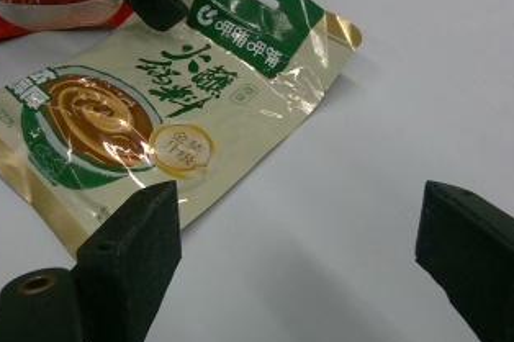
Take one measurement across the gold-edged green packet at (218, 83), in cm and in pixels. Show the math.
Real span ≈ 18.2 cm
Edges: (21, 194), (338, 17)
Apparent span = √((338 − 21)² + (194 − 17)²) = 363 px
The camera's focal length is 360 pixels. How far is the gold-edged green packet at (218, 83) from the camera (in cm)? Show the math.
Distance = focal length × real span / apparent span = 360 × 18.2 / 363 = 18.0 cm
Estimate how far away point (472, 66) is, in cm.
22.7
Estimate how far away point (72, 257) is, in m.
0.140
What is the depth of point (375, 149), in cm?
18.2
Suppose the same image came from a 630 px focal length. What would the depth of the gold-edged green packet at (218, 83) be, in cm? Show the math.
Distance = focal length × real span / apparent span = 630 × 18.2 / 363 = 31.6 cm
